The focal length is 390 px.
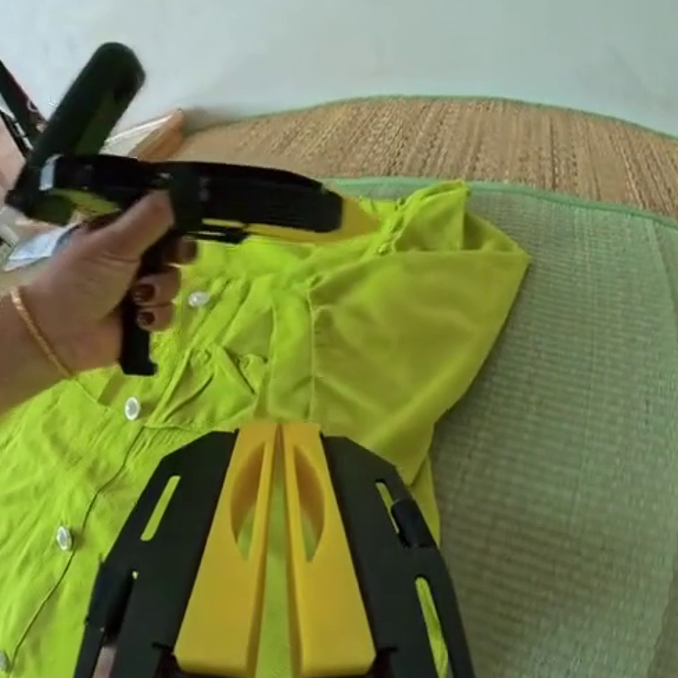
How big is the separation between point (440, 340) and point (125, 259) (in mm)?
218

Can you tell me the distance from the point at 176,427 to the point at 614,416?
349 millimetres

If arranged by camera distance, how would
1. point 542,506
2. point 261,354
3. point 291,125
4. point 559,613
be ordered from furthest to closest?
point 291,125, point 261,354, point 542,506, point 559,613

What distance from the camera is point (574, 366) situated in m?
0.272

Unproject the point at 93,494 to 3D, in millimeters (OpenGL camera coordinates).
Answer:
(-220, -131, -281)

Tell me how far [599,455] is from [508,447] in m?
0.066

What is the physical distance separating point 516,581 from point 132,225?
28.5 centimetres

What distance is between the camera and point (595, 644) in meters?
0.151

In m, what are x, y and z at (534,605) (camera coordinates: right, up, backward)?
(0.122, -0.144, -0.176)

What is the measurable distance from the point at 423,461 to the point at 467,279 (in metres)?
0.159

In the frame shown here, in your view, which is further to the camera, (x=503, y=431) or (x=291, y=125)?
(x=291, y=125)

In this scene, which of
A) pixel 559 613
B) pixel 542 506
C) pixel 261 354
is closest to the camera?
pixel 559 613

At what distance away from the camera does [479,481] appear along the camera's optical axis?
236 millimetres

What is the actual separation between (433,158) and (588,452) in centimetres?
41.9

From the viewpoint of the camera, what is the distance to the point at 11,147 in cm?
129.6

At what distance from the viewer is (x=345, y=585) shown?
6.3cm

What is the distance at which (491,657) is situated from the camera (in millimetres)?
161

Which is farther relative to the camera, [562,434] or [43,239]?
[43,239]

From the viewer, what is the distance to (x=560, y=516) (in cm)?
20.7

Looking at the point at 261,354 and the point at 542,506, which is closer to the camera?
the point at 542,506

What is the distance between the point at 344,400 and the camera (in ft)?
0.872

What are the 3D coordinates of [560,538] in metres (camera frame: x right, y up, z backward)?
(0.142, -0.112, -0.198)

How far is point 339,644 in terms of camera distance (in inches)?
2.06
